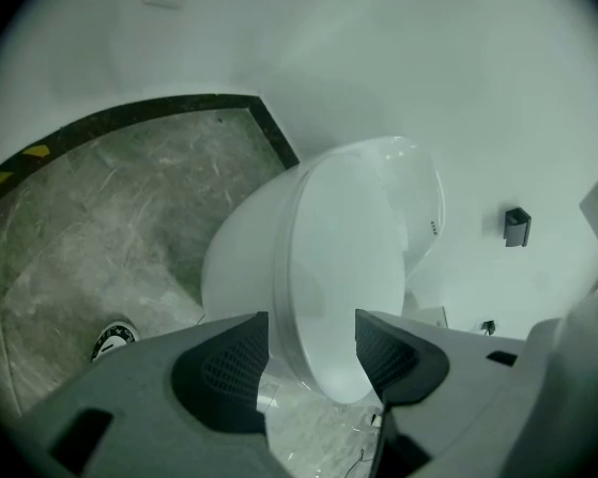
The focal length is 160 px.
**Question:** how much farther is the spot at (430, 139) compared to the spot at (175, 218)
**Answer:** Looks like 61 mm.

**Question:** Estimate the camera's range to the spot at (362, 106).
**Answer:** The spot at (362, 106) sits about 512 mm away.

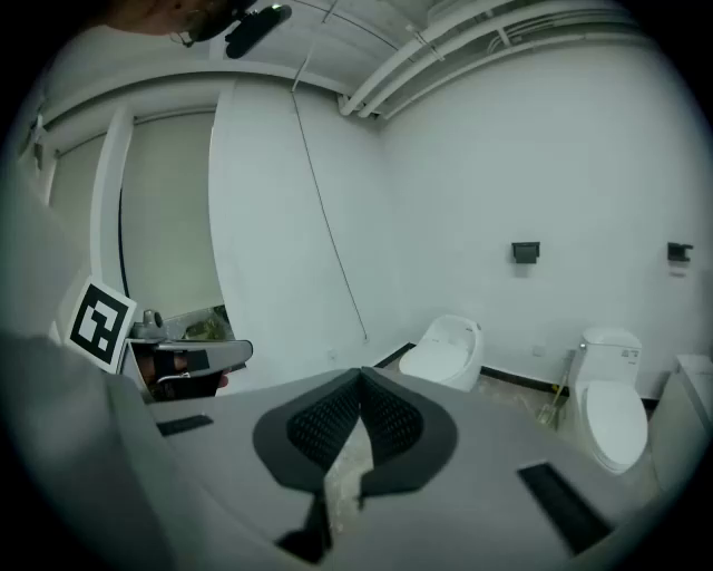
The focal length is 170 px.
**Question:** Estimate the camera's range to the spot at (436, 270).
**Answer:** The spot at (436, 270) sits about 1411 mm away.

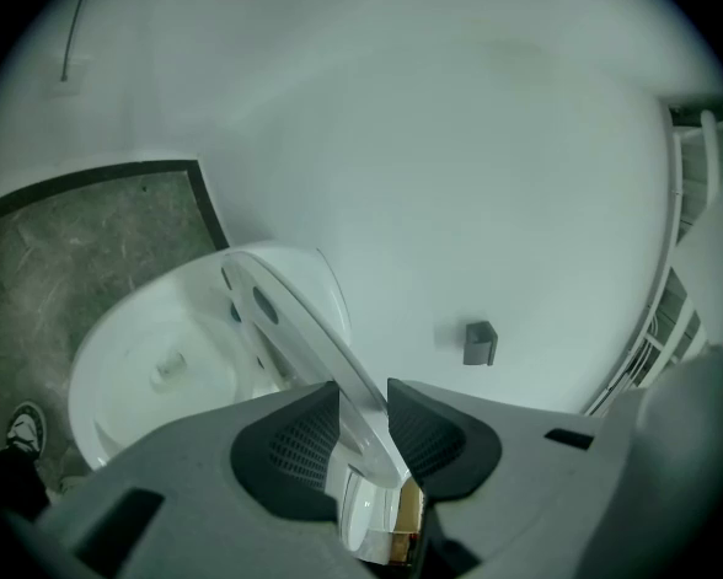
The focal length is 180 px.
**Question:** Estimate the camera's range to the spot at (455, 315).
**Answer:** The spot at (455, 315) sits about 710 mm away.

